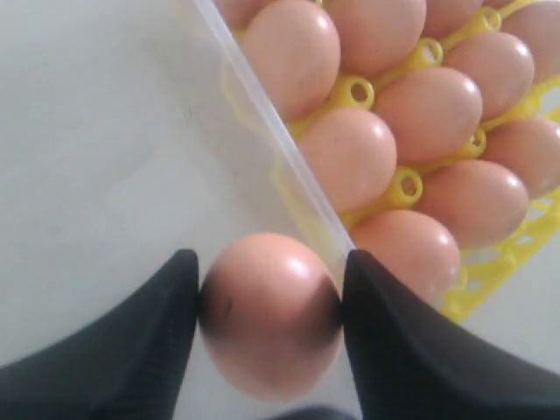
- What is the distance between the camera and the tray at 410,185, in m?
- Its depth is about 0.200 metres.
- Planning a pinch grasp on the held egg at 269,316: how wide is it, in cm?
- Somewhere near 3.8 centimetres.
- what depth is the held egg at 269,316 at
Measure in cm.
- Approximately 11.0 centimetres.
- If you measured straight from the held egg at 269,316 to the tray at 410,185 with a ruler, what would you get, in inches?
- Straight line: 4.6 inches.
